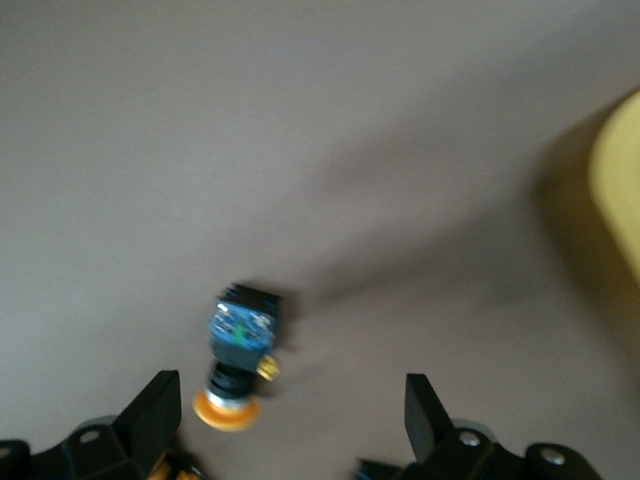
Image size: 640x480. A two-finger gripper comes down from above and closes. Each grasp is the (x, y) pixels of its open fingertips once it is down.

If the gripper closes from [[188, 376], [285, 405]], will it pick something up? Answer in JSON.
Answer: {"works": true}

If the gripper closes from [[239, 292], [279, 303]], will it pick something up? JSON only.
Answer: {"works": false, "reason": "too_narrow"}

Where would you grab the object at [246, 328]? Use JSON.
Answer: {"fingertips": [[205, 336], [298, 361]]}

